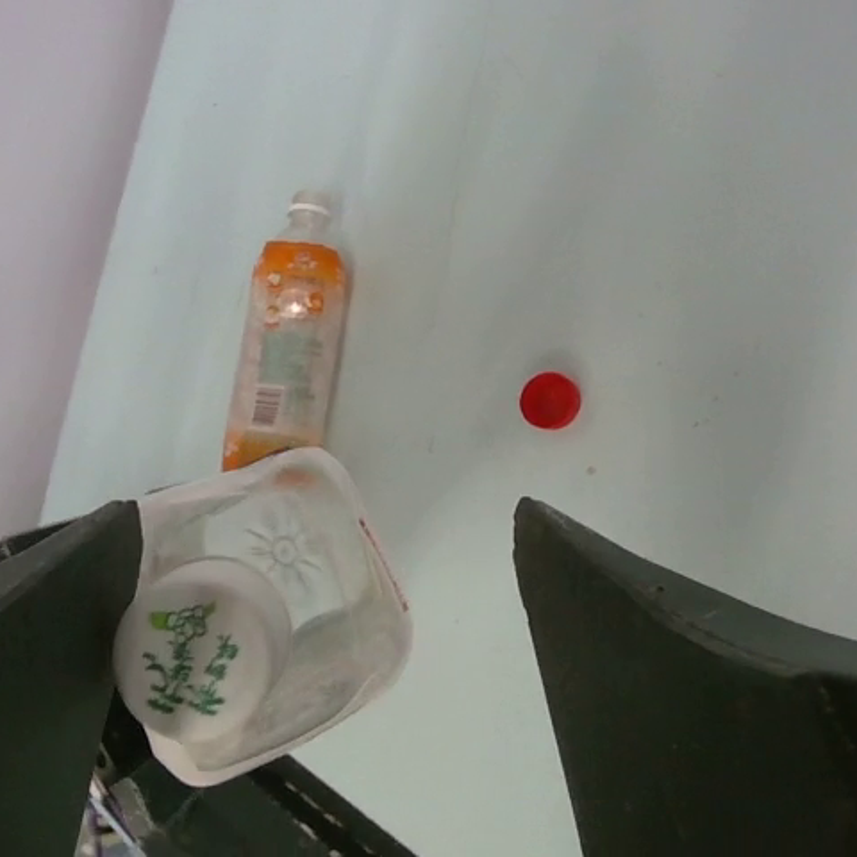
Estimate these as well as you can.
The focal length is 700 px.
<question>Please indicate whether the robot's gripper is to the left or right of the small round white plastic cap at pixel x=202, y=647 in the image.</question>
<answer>right</answer>
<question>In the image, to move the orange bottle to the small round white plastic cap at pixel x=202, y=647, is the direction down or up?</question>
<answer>down</answer>
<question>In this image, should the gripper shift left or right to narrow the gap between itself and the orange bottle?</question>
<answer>left</answer>
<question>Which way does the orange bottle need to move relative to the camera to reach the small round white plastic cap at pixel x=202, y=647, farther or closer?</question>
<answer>closer</answer>
